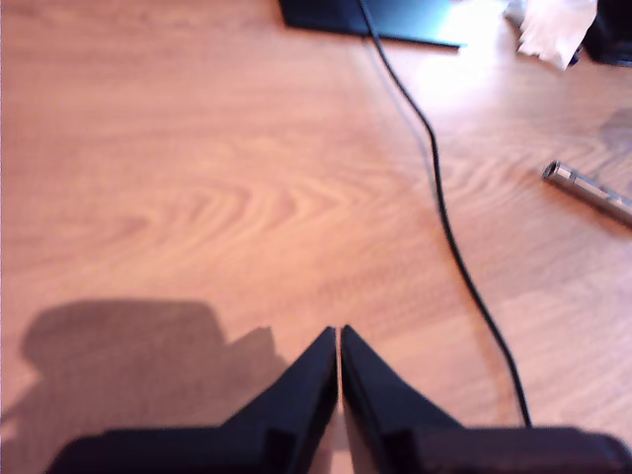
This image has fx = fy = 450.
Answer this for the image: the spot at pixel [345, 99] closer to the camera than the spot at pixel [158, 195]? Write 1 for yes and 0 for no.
0
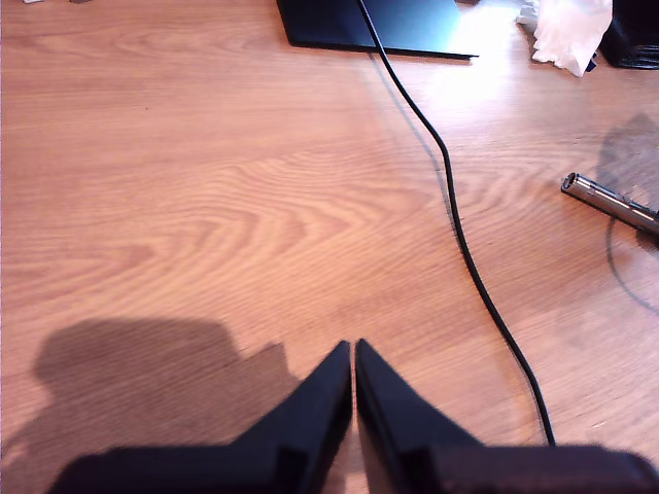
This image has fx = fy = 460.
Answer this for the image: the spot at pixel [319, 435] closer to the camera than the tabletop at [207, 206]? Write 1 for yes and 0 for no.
1
